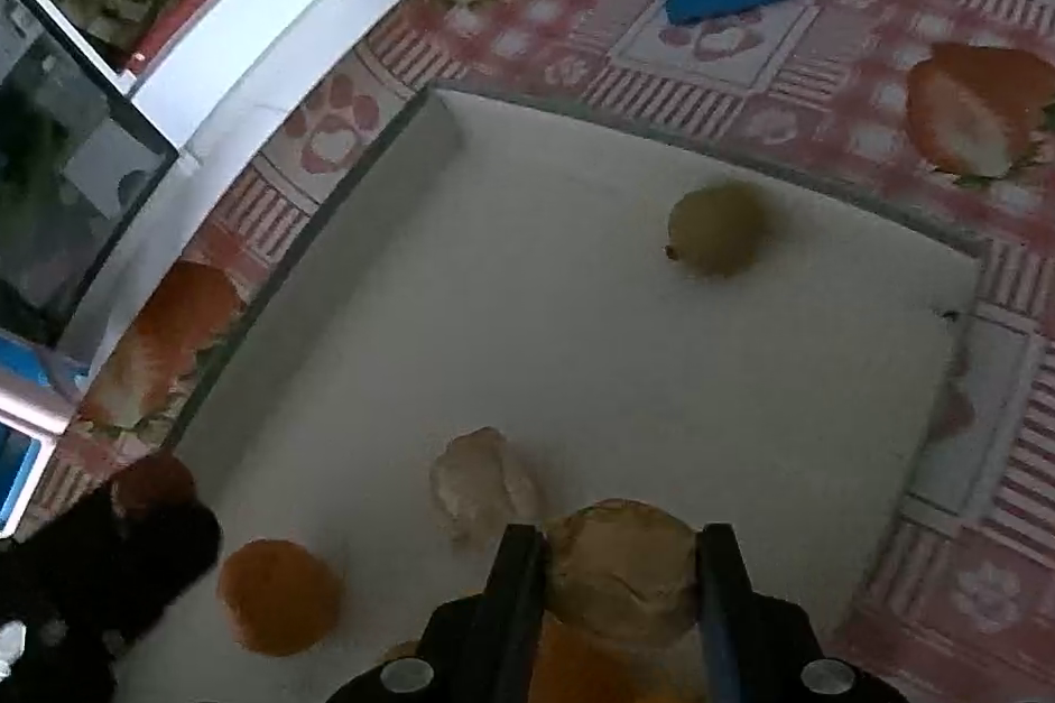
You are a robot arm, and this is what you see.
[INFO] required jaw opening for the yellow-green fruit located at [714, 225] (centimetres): 3.0
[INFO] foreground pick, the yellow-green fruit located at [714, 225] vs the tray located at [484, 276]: yellow-green fruit
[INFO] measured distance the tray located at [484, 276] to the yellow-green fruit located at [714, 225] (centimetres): 8.3
